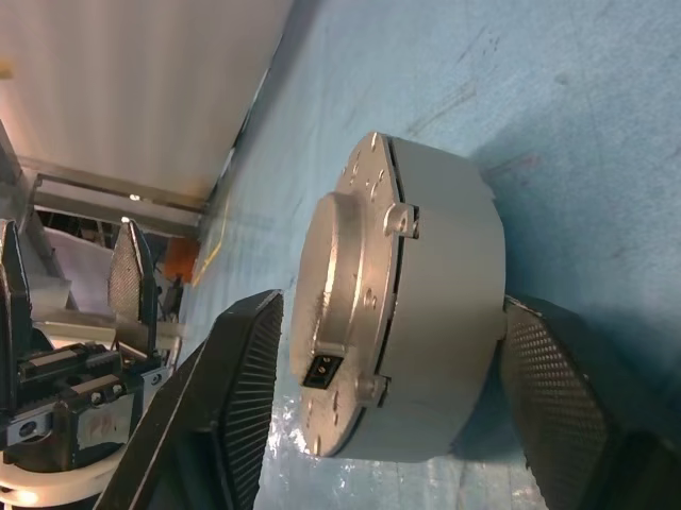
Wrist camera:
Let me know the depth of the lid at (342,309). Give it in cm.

10.3

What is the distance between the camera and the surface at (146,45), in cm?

63.4

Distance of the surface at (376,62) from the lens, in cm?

25.6

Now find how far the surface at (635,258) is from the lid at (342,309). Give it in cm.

6.8

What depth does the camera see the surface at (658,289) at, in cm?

8.8

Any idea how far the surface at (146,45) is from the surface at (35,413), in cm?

62.9

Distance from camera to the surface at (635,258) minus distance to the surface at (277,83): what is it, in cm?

-46.2

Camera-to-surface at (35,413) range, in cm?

16.7

